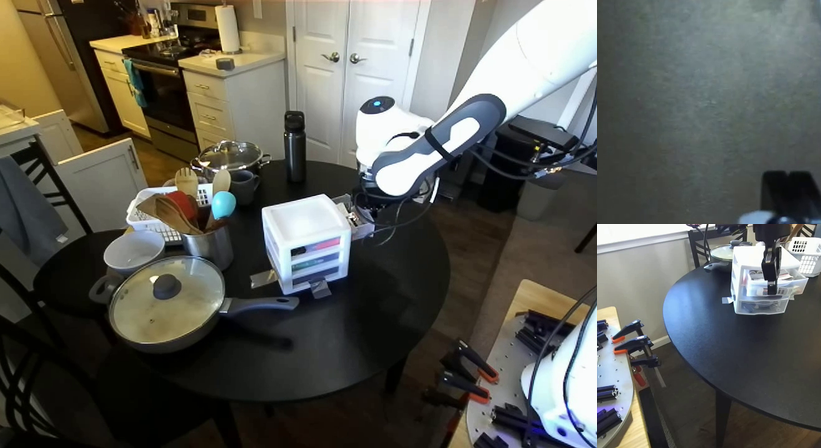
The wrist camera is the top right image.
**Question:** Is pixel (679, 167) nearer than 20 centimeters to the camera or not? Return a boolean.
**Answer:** false

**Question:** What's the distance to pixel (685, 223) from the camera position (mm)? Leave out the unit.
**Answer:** 363

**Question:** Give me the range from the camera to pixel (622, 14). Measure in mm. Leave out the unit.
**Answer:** 295

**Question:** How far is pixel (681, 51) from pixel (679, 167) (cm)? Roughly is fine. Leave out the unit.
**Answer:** 8

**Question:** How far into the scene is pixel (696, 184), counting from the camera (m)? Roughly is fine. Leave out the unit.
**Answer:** 0.35

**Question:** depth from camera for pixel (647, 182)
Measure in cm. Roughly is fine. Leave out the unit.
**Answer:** 35

